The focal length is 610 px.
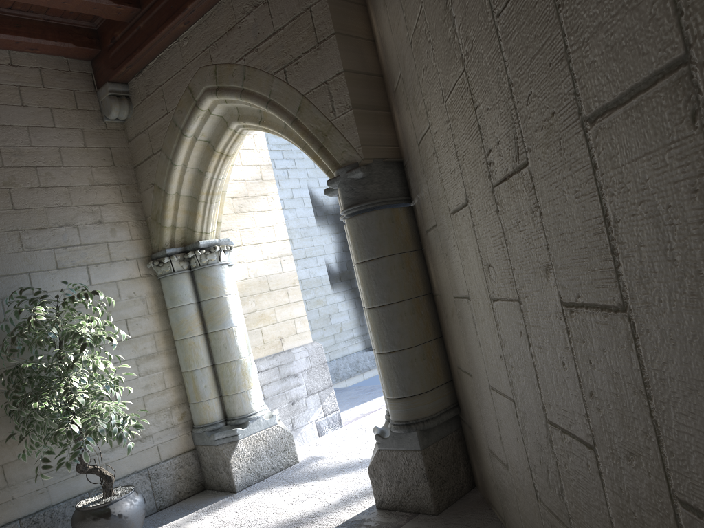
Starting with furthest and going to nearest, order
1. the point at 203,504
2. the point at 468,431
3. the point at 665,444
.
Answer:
the point at 203,504 → the point at 468,431 → the point at 665,444

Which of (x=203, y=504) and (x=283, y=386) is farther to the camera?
(x=283, y=386)

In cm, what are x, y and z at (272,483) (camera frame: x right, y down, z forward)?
(-54, 130, 415)

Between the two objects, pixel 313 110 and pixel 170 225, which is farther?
pixel 170 225

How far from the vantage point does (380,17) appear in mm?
2837

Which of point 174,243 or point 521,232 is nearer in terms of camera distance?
point 521,232

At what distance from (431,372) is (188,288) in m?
2.05

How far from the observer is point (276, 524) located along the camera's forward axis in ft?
11.0

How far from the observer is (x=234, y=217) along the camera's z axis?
4.97 m

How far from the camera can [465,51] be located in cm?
167

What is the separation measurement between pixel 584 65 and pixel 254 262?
4186 millimetres

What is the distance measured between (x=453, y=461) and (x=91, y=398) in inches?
87.3

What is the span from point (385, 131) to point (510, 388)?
1.60m

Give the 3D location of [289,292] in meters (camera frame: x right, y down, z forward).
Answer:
(-0.54, 0.00, 5.27)

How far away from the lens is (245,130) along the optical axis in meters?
3.87

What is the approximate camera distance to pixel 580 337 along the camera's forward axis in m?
1.33

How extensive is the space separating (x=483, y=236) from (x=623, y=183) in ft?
3.04

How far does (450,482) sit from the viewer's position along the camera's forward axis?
121 inches

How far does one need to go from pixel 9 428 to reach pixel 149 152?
1.98 metres

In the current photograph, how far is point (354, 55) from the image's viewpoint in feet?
9.92

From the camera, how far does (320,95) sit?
121 inches

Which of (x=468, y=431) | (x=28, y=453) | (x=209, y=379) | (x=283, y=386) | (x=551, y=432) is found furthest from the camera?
(x=283, y=386)

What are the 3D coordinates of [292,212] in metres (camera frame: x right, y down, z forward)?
(-0.79, -1.05, 8.07)
